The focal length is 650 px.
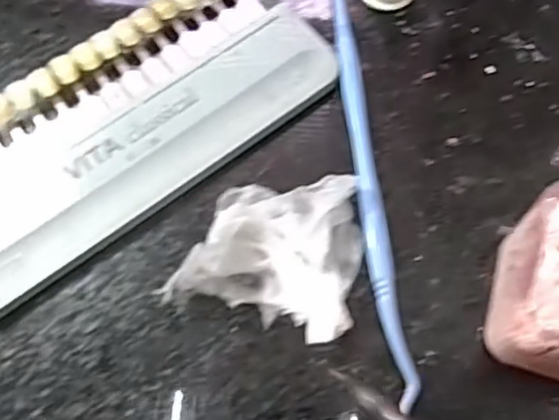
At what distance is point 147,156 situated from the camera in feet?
0.701

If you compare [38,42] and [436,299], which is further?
[38,42]

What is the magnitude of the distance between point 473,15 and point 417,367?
0.433ft

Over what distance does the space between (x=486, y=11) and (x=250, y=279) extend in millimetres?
134

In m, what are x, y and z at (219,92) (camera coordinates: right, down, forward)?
(-0.021, -0.041, 0.221)

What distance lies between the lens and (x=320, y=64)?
22.4 cm

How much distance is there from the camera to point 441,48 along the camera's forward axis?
23.3 centimetres

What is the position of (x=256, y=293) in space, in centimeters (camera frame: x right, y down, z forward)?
(-0.7, 2.5, 20.0)

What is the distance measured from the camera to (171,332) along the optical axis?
19.7 centimetres

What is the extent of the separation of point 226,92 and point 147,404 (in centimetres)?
10.3

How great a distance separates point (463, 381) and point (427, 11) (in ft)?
0.437

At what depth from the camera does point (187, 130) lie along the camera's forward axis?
0.217 meters

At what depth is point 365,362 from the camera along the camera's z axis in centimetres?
19.1

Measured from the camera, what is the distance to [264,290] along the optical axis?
0.201 meters

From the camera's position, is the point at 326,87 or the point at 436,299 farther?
the point at 326,87

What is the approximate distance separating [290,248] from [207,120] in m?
0.053

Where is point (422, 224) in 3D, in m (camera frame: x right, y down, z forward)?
(0.046, 0.005, 0.207)

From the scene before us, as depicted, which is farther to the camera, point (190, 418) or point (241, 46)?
point (241, 46)

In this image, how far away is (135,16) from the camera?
0.232 metres

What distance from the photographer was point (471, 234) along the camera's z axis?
0.673 ft

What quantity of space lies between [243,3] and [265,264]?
10.1cm
